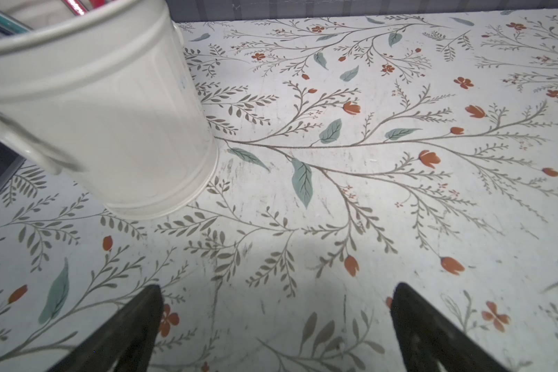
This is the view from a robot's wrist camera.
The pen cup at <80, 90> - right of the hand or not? No.
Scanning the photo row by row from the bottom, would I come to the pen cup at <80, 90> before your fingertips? No.
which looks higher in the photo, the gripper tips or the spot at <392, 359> In the photo, the gripper tips appear higher than the spot at <392, 359>.
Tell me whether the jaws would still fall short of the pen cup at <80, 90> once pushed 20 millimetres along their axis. Yes.
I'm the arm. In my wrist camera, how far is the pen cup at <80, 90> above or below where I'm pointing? On the wrist cam picture, the pen cup at <80, 90> is away from where the fingers aim, vertically, by 71 millimetres up.
